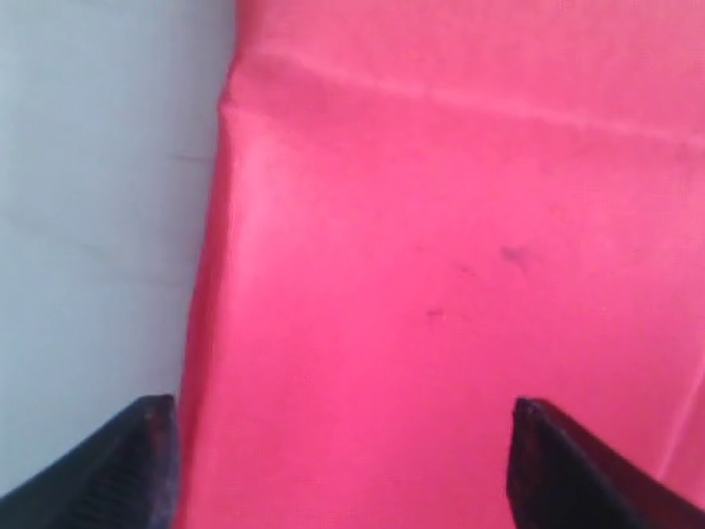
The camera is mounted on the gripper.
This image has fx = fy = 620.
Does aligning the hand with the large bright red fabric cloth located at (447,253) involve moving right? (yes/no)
Yes.
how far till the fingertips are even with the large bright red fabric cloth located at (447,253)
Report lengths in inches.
2.5
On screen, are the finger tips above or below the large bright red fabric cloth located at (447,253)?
Below.
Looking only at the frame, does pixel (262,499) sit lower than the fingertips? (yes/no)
Yes.
